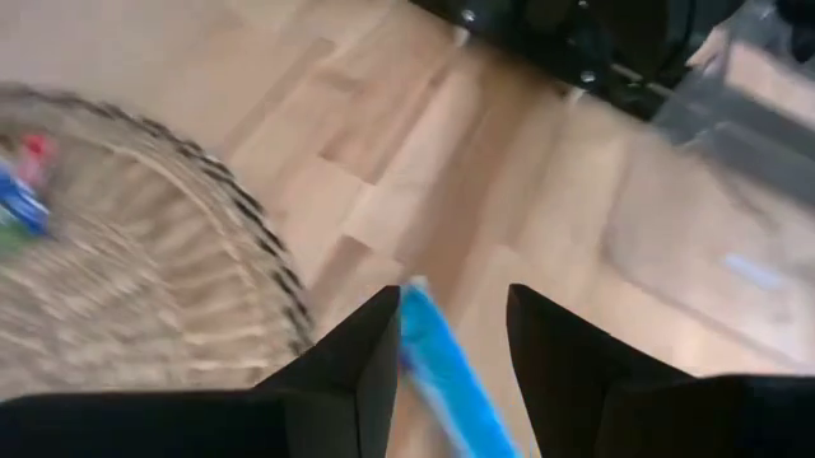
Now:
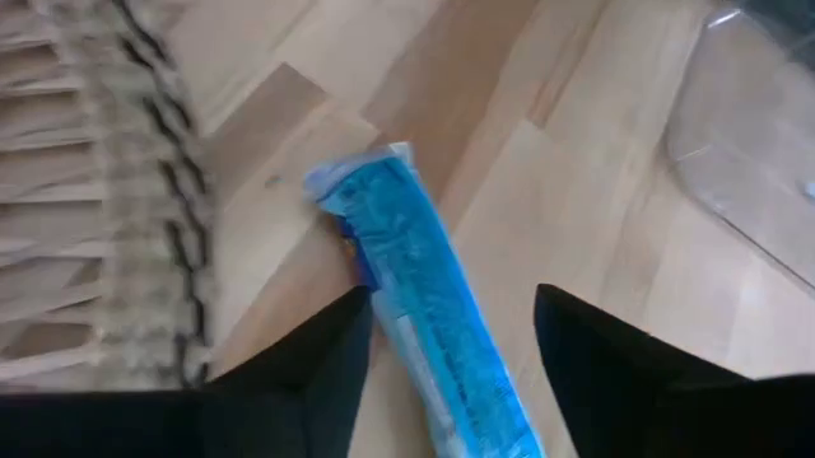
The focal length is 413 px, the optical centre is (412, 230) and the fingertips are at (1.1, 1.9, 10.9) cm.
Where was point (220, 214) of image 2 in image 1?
[319, 333]
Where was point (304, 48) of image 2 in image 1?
[356, 221]
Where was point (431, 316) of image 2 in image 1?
[445, 384]
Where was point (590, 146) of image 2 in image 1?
[548, 256]
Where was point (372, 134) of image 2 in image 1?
[400, 269]
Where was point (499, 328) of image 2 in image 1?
[494, 391]
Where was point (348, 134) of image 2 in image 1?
[385, 272]
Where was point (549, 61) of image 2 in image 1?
[514, 200]
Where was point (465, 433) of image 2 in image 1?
out of view
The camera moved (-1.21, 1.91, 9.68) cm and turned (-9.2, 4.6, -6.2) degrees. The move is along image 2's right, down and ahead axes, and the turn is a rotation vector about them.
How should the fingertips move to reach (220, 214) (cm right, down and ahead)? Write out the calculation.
Match in image 1: (319, 333)
Lens distortion: small
Corrected for the turn = (319, 333) rotated by (9.2, -4.6, 6.2) degrees = (279, 254)
Parallax in x = 279 - 220 = 59 px
Pixels from centre = 279 - 412 = -133 px
Depth = (focal length · move right - pixels from centre · move ahead) / parallax = (413 · (-1.21) - (-133) · 9.68) / 59 = (-499.73 - (-1287.44)) / 59 = 787.71 / 59 = 13.4 cm
Right of the camera = (x - centre x) · depth / focal length = (220 - 412) · 13.4 / 413 = -6.2 cm
Down from the camera = (y - centre y) · depth / focal length = (214 - 230) · 13.4 / 413 = -0.5 cm
From the fingertips = (right, down, depth) - fingertips = (-6.2, -0.5, 13.4) - (1.1, 1.9, 10.9) = (-7.3, -2.4, 2.5) cm
Would closing now pinch that exact spot? no
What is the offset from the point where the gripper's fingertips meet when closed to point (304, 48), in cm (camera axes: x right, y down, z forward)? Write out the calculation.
Match in image 1: (356, 221)
Lens distortion: small
Corrected for the turn = (356, 221) rotated by (9.2, -4.6, 6.2) degrees = (325, 145)
Parallax in y = 145 - 48 = 97 px
Pixels from centre = 145 - 230 = -85 px
Depth = (focal length · move down - pixels from centre · move ahead) / parallax = (413 · 1.91 - (-85) · 9.68) / 97 = (788.83 - (-822.8)) / 97 = 1611.63 / 97 = 16.6 cm
Right of the camera = (x - centre x) · depth / focal length = (304 - 412) · 16.6 / 413 = -4.3 cm
Down from the camera = (y - centre y) · depth / focal length = (48 - 230) · 16.6 / 413 = -7.3 cm
From the fingertips = (right, down, depth) - fingertips = (-4.3, -7.3, 16.6) - (1.1, 1.9, 10.9) = (-5.4, -9.2, 5.7) cm
Would closing now pinch that exact spot? no
